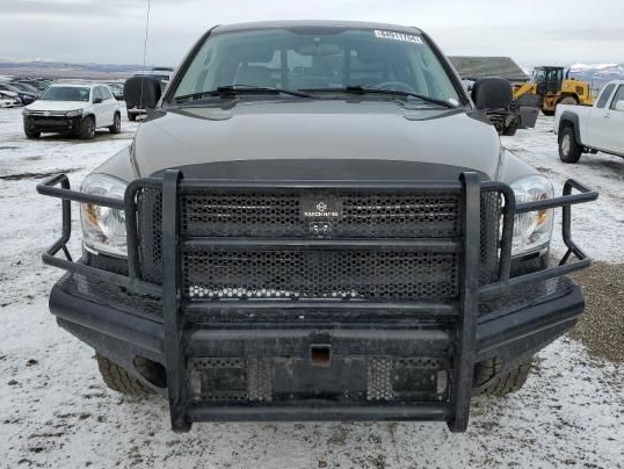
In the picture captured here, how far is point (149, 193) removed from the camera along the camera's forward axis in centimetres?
222

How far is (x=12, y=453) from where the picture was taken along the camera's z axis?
110 inches

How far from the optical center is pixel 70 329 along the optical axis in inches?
102

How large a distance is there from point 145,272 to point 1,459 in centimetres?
124

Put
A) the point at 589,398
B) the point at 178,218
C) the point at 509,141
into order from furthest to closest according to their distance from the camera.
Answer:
the point at 509,141
the point at 589,398
the point at 178,218

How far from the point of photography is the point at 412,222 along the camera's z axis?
2.16 meters

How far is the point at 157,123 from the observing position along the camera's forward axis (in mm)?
2999

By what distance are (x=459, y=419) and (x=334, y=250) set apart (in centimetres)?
76

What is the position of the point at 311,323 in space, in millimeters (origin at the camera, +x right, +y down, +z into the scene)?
(-2, 308, 2139)

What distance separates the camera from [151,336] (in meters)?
2.21

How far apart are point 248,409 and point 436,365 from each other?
692 mm

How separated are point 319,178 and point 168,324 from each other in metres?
0.73

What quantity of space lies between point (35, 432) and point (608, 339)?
3.54 metres

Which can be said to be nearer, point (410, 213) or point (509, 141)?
point (410, 213)

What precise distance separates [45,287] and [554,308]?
4.02m

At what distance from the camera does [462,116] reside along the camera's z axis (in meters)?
3.13

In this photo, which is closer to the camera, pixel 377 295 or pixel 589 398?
pixel 377 295

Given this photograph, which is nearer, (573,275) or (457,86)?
(457,86)

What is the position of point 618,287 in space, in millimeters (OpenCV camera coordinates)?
(2593, 446, 5194)

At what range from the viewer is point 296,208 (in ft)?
7.03

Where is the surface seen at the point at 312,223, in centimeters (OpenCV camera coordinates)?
(0, -4, 215)

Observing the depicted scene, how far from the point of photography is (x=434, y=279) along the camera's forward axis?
2180mm

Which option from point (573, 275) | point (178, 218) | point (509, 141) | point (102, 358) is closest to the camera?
point (178, 218)
